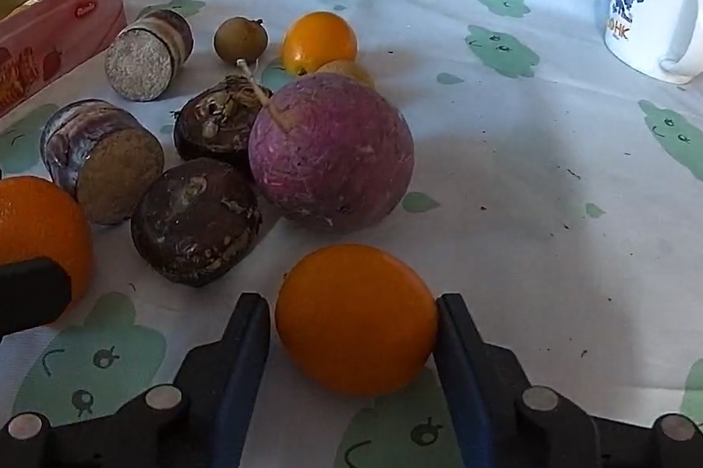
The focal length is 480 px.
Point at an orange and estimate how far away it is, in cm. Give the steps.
Position in the image: (356, 315)
Edges: (284, 281), (426, 358)
Apparent size = √((426 - 284)² + (358 - 281)²) = 162 px
Real size ≈ 3.7 cm
Distance from the camera = focal length × real size / apparent size = 480 × 3.7 / 162 = 11.0 cm
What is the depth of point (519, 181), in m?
0.180
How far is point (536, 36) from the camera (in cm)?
29.4
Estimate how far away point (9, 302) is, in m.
0.090
